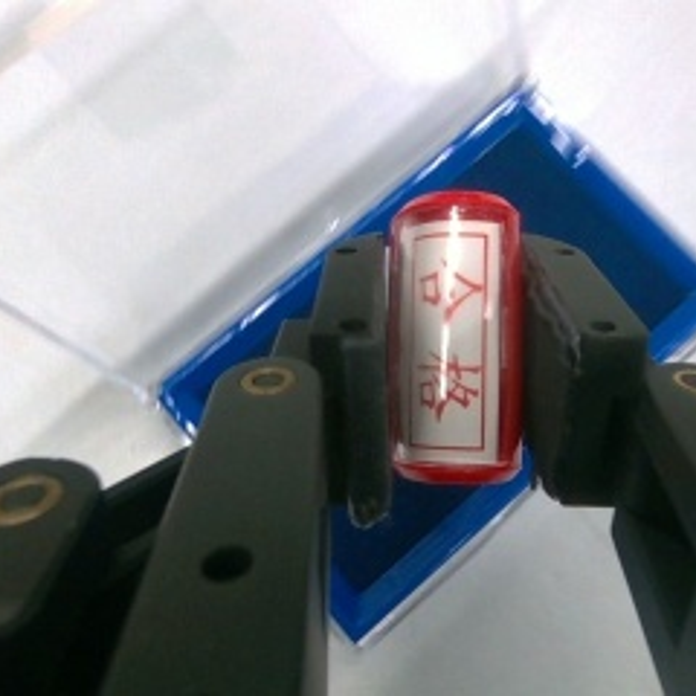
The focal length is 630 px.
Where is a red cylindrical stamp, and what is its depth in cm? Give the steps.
Location: (453, 236)
Endpoints: (456, 192), (456, 482)
Span in the image = 482 - 192 = 290 px
True span ≈ 4.7 cm
Distance = focal length × true span / span in the image = 630 × 4.7 / 290 = 10.2 cm
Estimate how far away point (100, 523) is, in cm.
6.4
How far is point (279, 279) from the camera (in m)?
0.166
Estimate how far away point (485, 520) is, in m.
0.157
